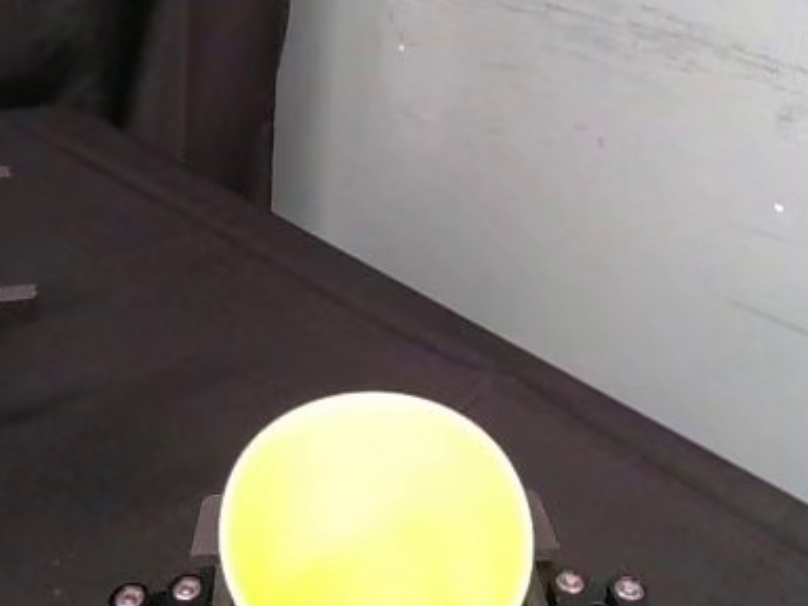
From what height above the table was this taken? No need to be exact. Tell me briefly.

The lens's height over the table is 30 centimeters.

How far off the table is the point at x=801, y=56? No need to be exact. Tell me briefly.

Relative to the table, the height of the point at x=801, y=56 is 15 centimeters.

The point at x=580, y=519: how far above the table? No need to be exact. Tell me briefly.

Measured up from the table, the point at x=580, y=519 is at 0 centimeters.

